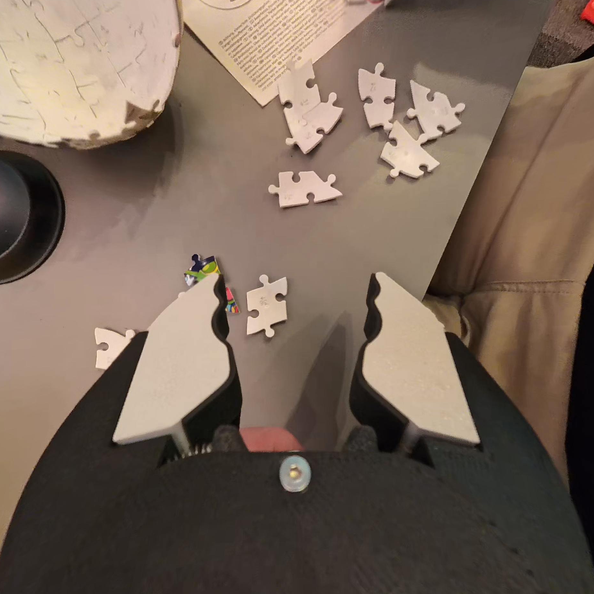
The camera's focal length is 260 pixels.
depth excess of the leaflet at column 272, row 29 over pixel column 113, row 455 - 4.8 inches
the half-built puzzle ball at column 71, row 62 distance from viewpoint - 6.6 inches
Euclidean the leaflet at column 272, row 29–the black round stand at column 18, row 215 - 8.2 inches
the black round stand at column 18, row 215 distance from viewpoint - 6.4 inches
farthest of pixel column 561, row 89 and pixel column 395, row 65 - pixel column 561, row 89
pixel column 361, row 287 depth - 6.6 inches
